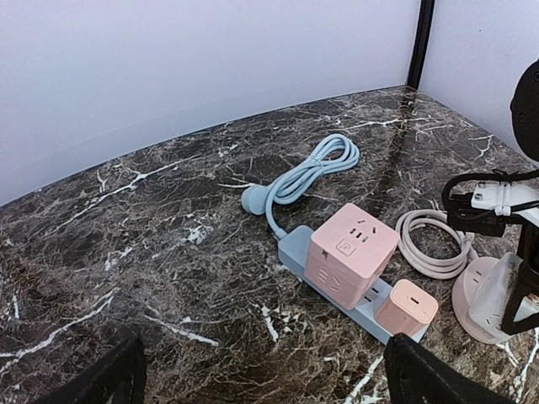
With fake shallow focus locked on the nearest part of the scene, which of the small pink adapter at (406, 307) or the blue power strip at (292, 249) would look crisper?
the small pink adapter

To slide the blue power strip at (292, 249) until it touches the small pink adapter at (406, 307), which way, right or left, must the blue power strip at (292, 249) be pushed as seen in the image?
right

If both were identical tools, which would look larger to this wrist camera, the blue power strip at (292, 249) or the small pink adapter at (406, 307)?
the small pink adapter

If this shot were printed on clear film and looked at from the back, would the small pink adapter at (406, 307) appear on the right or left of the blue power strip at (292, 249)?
left

